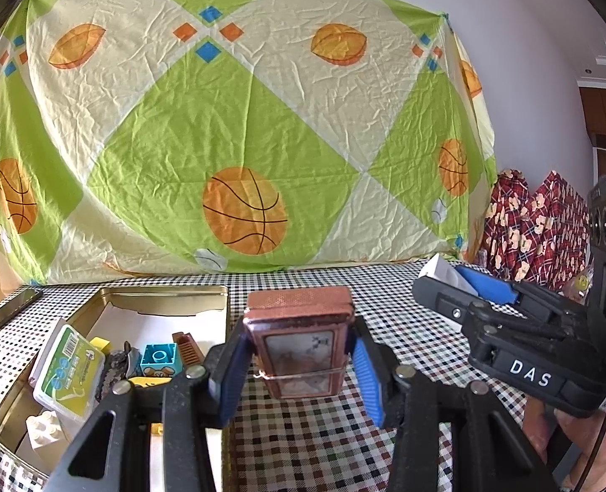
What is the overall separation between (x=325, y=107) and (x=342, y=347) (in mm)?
471

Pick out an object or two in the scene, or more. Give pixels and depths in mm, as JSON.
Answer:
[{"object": "gold tin", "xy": [163, 296], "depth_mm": 310}]

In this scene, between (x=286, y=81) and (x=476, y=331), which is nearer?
(x=476, y=331)

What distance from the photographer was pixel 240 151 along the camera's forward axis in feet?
1.365

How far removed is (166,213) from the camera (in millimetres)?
400

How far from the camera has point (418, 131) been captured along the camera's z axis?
0.531 m

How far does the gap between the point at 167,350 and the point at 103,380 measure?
7.1cm

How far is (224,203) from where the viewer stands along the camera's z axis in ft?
1.408

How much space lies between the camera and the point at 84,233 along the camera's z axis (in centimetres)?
35.8

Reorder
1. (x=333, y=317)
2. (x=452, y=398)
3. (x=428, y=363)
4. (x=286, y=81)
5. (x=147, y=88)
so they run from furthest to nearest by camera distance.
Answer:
(x=286, y=81) > (x=147, y=88) > (x=428, y=363) > (x=333, y=317) > (x=452, y=398)

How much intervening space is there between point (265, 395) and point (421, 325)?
0.808 ft

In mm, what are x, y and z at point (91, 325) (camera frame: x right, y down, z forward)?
(-275, 99, 237)

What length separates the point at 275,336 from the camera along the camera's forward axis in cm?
9.1

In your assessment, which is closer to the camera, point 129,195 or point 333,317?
point 333,317

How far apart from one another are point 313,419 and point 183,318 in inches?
8.77

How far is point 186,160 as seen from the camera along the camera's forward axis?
0.388 metres

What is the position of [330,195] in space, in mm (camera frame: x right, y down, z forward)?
(55, -100, 494)

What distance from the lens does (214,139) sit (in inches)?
15.56
